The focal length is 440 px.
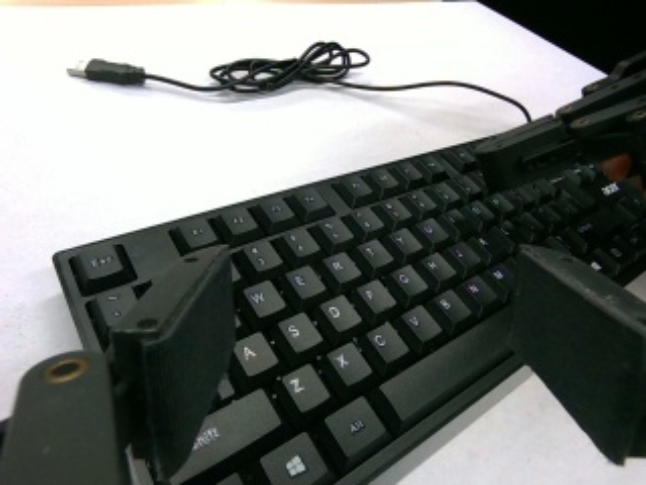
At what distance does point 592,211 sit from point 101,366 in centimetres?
28.8

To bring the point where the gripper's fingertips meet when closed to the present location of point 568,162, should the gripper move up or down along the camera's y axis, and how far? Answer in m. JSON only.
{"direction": "up", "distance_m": 0.045}

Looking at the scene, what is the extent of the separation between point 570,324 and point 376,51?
38.9 cm

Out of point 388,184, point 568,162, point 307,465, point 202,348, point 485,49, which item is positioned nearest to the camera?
point 202,348

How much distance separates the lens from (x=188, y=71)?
0.320 metres

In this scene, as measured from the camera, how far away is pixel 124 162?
0.788 feet

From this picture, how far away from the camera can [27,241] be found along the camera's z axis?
7.62 inches

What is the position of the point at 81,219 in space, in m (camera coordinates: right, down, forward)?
(-0.112, -0.011, 0.208)

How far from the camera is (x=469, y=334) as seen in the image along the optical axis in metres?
0.181

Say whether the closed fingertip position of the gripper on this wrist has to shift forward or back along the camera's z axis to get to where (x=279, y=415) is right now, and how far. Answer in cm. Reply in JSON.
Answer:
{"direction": "forward", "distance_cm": 3.5}

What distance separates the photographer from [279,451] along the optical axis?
0.445 feet

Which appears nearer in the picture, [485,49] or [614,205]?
[614,205]

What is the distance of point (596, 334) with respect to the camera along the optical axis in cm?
7.2

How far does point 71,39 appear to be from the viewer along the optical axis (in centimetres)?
32.0

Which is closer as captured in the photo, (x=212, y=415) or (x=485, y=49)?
(x=212, y=415)

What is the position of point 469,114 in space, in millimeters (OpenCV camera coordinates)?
(123, -108, 362)

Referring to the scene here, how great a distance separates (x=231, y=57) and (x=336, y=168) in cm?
14.8

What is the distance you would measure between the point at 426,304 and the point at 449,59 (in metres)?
0.337

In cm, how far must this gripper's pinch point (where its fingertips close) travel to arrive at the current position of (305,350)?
6.0

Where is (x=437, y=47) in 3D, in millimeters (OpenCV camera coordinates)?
(120, -205, 454)

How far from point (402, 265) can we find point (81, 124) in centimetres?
19.9

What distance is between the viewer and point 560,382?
82 mm

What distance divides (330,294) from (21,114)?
8.19 inches

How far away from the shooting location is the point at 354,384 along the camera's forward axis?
155mm

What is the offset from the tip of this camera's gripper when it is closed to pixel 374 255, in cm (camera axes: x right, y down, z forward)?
(0.9, -0.2, 8.4)

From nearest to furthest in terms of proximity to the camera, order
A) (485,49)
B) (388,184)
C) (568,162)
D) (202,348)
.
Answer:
(202,348) → (568,162) → (388,184) → (485,49)
